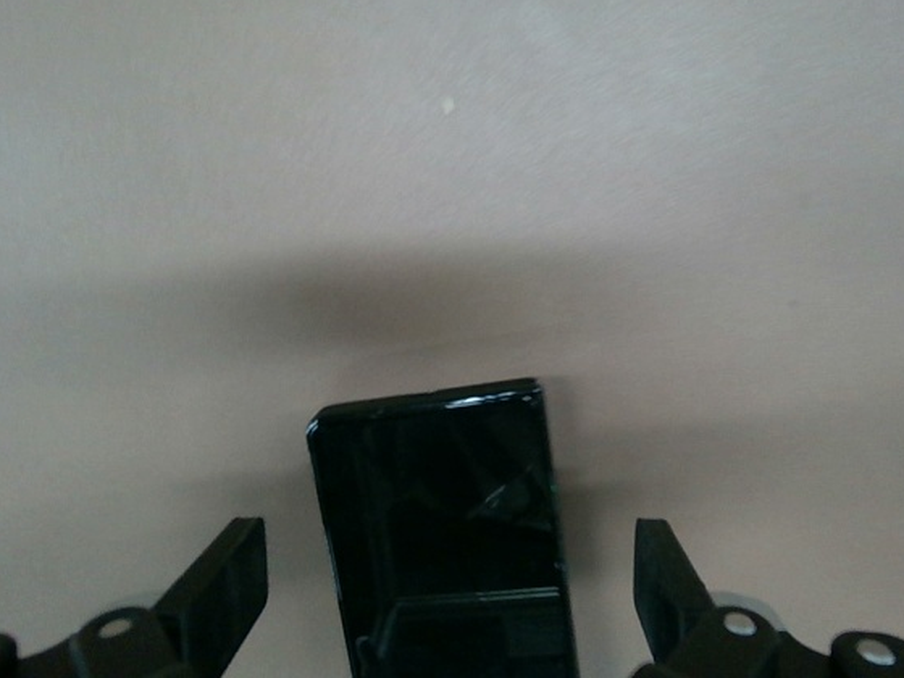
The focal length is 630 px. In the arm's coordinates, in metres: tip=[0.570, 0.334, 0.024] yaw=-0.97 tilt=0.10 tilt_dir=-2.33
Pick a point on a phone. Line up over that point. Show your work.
Phone: pixel (438, 525)
Where the gripper would land: (454, 489)
Gap right in the picture ≈ -0.006 m
Gap up in the picture ≈ -0.012 m
Picture right, in the arm's axes = (cos(yaw), sin(yaw)) = (cos(-0.97), sin(-0.97)) = (0.565, -0.825)
Picture up, in the arm's axes = (-sin(yaw), cos(yaw)) = (0.825, 0.565)
Move = gap right × picture right + gap up × picture up = -0.006 × (0.565, -0.825) + (-0.012) × (0.825, 0.565) = (-0.013, -0.002) m
Goal = tip + move = (0.570, 0.334) + (-0.013, -0.002) = (0.557, 0.332) m
Distance to move = √((-0.013)² + (-0.002)²) = 0.013 m
Lined up before the move (within 0.02 m)? 0.013 < 0.02, so yes
